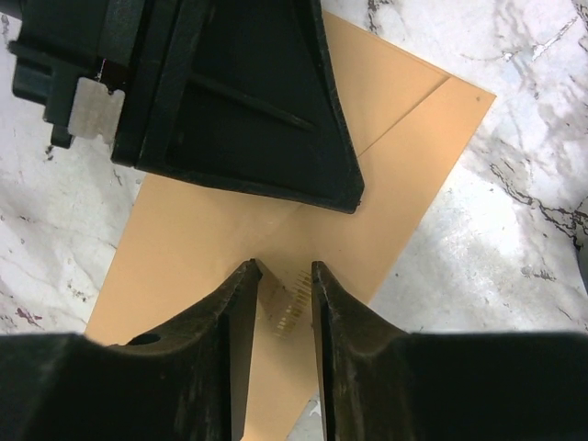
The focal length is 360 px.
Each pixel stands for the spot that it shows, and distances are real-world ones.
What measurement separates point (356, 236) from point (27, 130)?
0.156 meters

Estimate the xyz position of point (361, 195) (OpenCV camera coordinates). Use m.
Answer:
(0.026, -0.011, 0.143)

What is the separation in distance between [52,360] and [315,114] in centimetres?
9.6

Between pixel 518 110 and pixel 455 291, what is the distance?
0.238 ft

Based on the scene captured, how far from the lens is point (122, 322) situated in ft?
0.567

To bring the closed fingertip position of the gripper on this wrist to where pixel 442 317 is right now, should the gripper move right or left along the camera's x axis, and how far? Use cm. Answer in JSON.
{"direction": "right", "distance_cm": 6.6}

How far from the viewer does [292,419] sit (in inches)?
6.57

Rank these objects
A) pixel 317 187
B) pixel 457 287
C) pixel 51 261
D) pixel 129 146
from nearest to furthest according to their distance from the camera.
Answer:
pixel 129 146 < pixel 317 187 < pixel 457 287 < pixel 51 261

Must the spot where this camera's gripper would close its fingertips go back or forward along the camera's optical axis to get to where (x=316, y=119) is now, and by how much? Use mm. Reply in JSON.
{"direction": "back", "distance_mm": 36}

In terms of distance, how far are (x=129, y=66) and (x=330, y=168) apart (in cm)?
6.9

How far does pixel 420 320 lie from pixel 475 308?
0.022 metres

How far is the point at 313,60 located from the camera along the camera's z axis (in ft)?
0.343

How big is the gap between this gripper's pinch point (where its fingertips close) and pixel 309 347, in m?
0.038

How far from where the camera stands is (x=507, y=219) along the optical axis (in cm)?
13.7

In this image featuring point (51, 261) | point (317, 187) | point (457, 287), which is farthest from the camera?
point (51, 261)

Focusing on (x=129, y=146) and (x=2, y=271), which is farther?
(x=2, y=271)

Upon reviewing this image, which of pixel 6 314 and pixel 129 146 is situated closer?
pixel 129 146

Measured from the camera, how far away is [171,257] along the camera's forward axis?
0.528ft

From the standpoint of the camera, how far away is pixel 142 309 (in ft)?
0.554

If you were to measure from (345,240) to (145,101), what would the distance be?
9.5 cm

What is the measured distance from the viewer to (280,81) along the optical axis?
102 mm

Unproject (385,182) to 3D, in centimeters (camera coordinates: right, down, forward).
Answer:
(3.5, -1.6, 14.1)

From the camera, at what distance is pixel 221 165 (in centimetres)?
9.9

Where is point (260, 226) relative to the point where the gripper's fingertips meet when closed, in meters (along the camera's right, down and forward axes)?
(-0.009, -0.018, 0.003)

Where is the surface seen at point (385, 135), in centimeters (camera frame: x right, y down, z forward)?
(3.4, -3.3, 13.7)

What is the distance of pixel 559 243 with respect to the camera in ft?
0.445

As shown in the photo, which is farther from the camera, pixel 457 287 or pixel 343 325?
pixel 457 287
